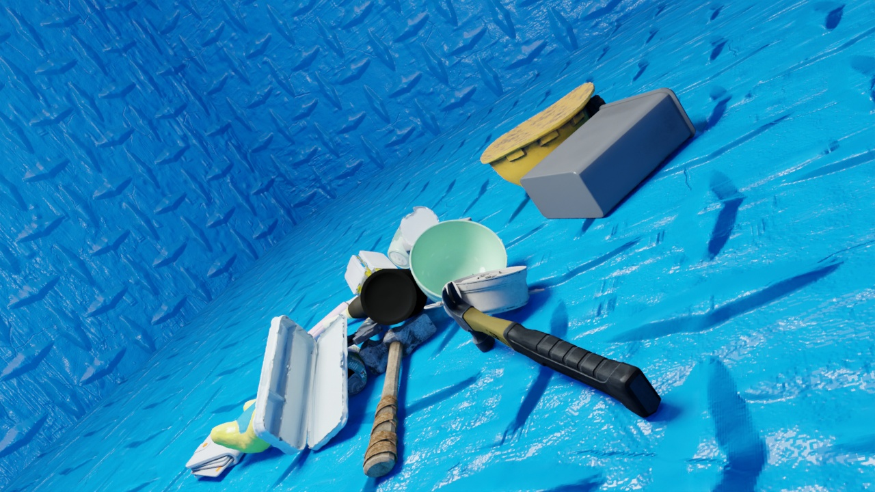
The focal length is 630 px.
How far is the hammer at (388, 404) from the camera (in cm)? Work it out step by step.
Edges: (420, 314), (370, 477)
Real span across the view ≈ 23.0 cm
Apparent span = √((420 - 370)² + (477 - 314)²) = 170 px
Distance from the camera = focal length × real span / apparent span = 630 × 23.0 / 170 = 85.2 cm
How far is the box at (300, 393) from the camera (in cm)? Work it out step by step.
Edges: (286, 316), (286, 454)
Real span across the view ≈ 20.0 cm
Apparent span = 454 - 316 = 138 px
Distance from the camera = focal length × real span / apparent span = 630 × 20.0 / 138 = 91.3 cm
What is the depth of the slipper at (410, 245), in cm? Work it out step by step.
Edges: (407, 251), (469, 217)
Real span across the view ≈ 14.3 cm
Apparent span = √((469 - 407)² + (251 - 217)²) = 71 px
Distance from the camera = focal length × real span / apparent span = 630 × 14.3 / 71 = 126.9 cm
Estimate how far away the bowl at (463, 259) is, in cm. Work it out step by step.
Edges: (412, 275), (496, 233)
Real span across the view ≈ 14.6 cm
Apparent span = √((496 - 412)² + (275 - 233)²) = 94 px
Distance from the camera = focal length × real span / apparent span = 630 × 14.6 / 94 = 97.9 cm
